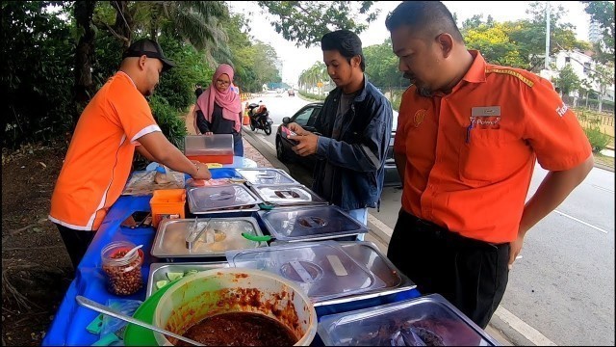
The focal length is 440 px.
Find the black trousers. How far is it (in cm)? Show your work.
Location: (451, 266)
Opposite edges: (394, 232), (502, 295)
Span in the image = sqrt((502 - 394)^2 + (295 - 232)^2) = 125 px
Physical span: about 41.2 cm
Depth = focal length * physical span / span in the image = 440 * 41.2 / 125 = 145.0 cm
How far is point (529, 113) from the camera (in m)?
1.25
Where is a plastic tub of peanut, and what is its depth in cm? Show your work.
Location: (122, 268)
Opposite edges: (116, 241), (128, 294)
Span in the image = sqrt((128 - 116)^2 + (294 - 241)^2) = 54 px
Physical span: about 16.3 cm
Depth = focal length * physical span / span in the image = 440 * 16.3 / 54 = 132.8 cm
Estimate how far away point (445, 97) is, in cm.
141.4
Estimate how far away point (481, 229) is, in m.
1.36
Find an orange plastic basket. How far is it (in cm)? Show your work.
Location: (167, 204)
Opposite edges: (152, 215), (185, 191)
Span in the image = sqrt((185 - 152)^2 + (215 - 191)^2) = 41 px
Physical span: about 16.9 cm
Depth = focal length * physical span / span in the image = 440 * 16.9 / 41 = 181.4 cm
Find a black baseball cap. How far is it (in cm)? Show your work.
Location: (148, 52)
Opposite edges: (131, 45), (174, 63)
Span in the image = sqrt((174 - 131)^2 + (63 - 45)^2) = 47 px
Physical span: about 20.7 cm
Depth = focal length * physical span / span in the image = 440 * 20.7 / 47 = 193.8 cm
